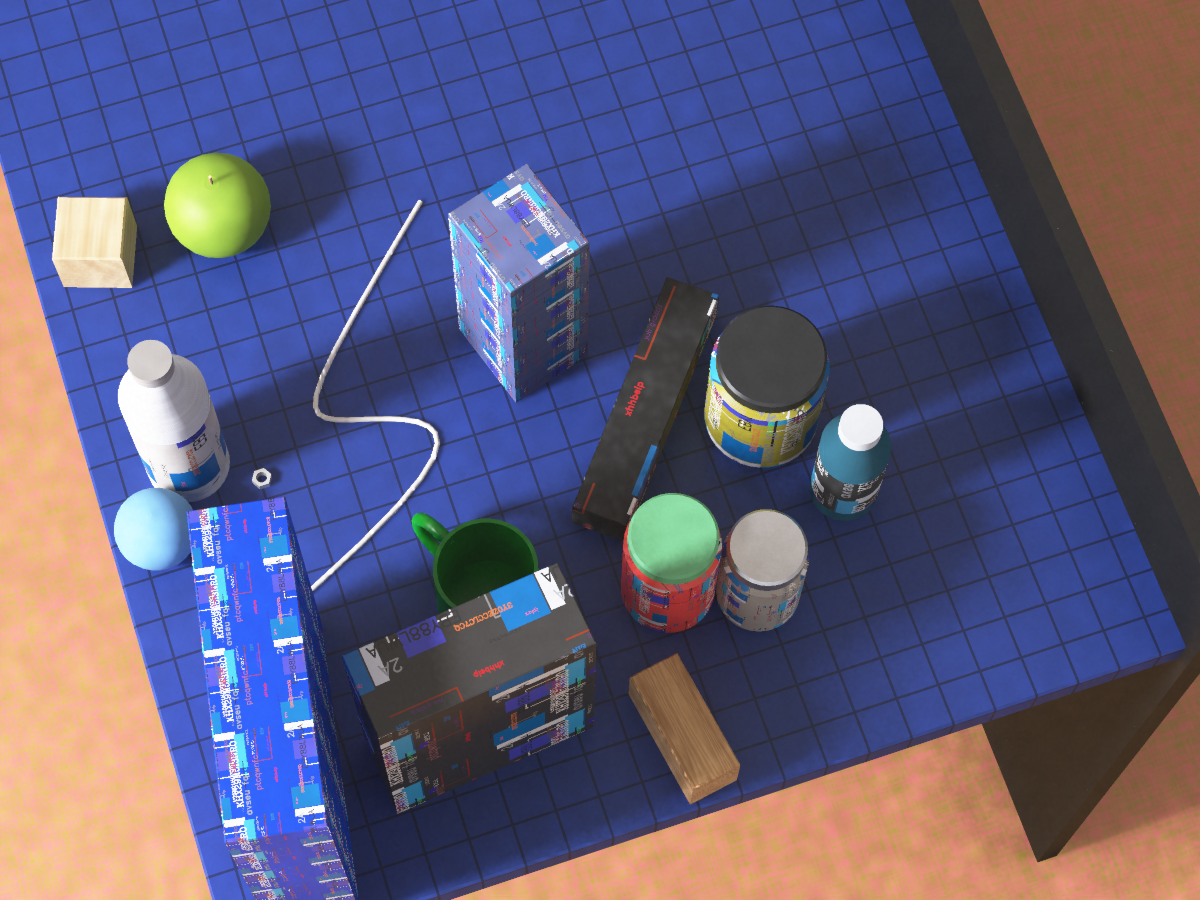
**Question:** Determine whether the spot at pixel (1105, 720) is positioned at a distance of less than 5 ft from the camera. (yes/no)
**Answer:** No.

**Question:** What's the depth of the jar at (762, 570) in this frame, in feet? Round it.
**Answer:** Its depth is about 6 ft.

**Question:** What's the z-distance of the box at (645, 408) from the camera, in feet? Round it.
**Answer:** I'd say 6 ft.

